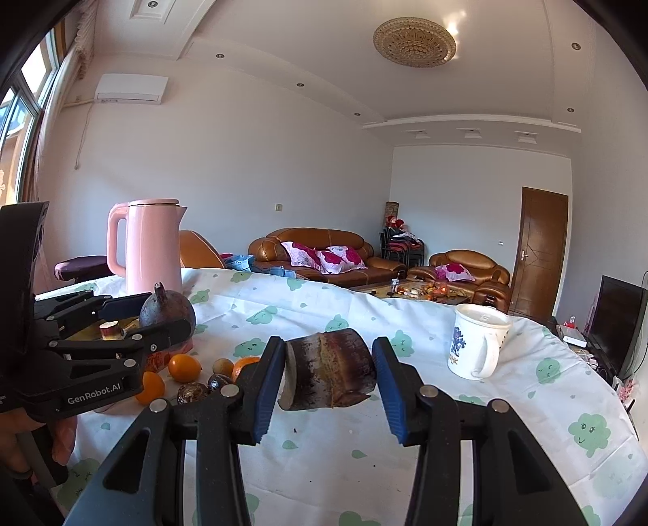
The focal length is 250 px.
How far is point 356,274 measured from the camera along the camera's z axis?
2.93m

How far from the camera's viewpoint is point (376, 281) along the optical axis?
304.0 cm

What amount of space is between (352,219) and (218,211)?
7.386ft

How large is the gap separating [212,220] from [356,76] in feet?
8.07

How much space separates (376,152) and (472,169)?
178.0 cm

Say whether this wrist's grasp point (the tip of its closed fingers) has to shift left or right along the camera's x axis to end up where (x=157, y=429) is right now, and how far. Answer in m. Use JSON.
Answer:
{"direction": "left", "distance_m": 0.051}

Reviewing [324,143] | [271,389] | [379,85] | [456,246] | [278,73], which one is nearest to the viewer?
[271,389]

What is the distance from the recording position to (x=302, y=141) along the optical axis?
3.02 meters

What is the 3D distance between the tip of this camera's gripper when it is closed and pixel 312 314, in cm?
35.0

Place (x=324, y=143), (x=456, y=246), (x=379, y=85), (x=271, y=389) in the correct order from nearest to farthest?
(x=271, y=389) < (x=379, y=85) < (x=324, y=143) < (x=456, y=246)

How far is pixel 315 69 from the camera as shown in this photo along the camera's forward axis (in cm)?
218.8

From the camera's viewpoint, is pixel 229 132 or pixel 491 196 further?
pixel 491 196

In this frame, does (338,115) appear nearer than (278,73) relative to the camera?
No

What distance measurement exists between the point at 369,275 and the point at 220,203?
1.94m

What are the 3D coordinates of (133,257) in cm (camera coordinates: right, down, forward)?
(-40.5, -4.6, 40.5)

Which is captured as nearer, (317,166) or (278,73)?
(278,73)

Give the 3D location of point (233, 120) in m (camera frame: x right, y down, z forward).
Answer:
(-1.071, -1.813, 2.284)

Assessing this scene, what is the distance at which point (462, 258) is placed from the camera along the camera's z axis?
3.35 meters

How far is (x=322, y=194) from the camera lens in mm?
3474

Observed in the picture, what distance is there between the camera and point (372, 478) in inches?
6.04

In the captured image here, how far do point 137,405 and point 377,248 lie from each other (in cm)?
458.7

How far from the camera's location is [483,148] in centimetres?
324.3

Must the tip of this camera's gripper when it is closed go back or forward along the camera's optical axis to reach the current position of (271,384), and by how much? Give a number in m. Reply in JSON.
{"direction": "back", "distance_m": 0.044}

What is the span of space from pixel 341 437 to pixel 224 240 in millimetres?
2728

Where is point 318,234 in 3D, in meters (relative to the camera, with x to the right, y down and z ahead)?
(-0.107, -0.594, 3.266)

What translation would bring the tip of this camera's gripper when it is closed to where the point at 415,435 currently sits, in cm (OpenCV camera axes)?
(2.5, 0.9, -7.0)

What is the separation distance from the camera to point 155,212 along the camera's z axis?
15.67 inches
